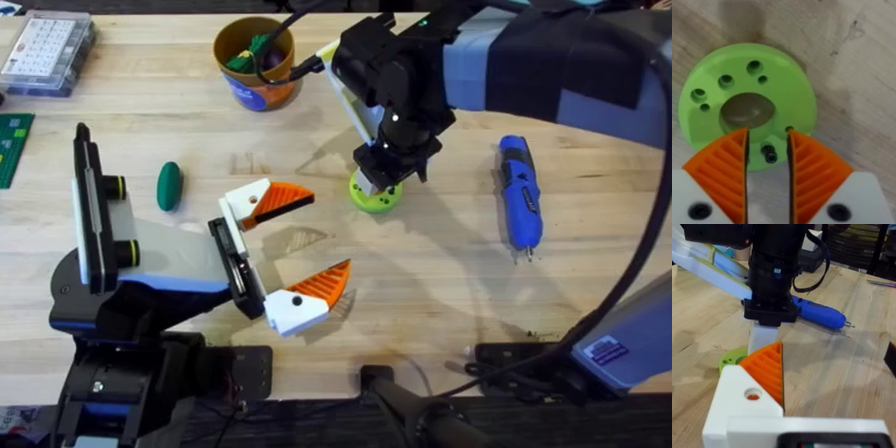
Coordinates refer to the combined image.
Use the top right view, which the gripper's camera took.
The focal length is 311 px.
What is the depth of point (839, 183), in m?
0.134
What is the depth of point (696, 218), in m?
0.114
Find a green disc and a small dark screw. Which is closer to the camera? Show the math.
Green disc: at (741, 87), depth ≈ 18.4 cm
Small dark screw: at (769, 154), depth ≈ 22.1 cm
Depths: 18.4 < 22.1
Answer: green disc
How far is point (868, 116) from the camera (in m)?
0.225
